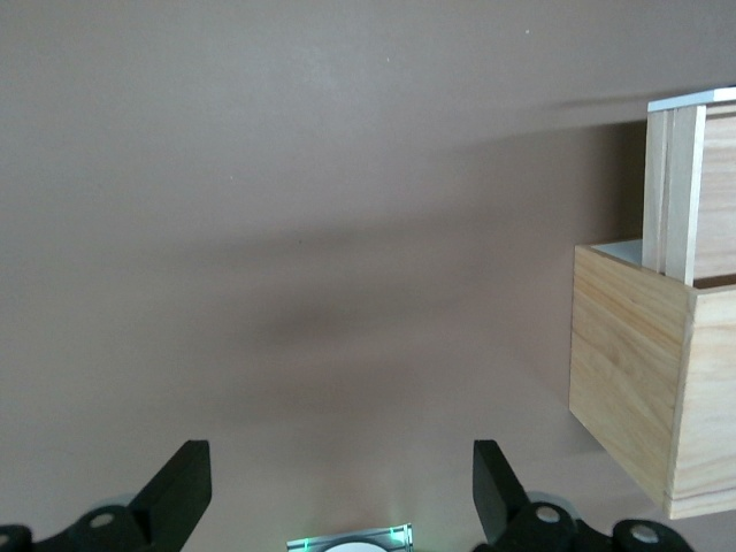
Input: Left or right of the claw is the box at x=652, y=367?
Output: right
Input: From this vantage point, how far off is the box at x=652, y=367? (Unit: centimetres)
Output: 47.3
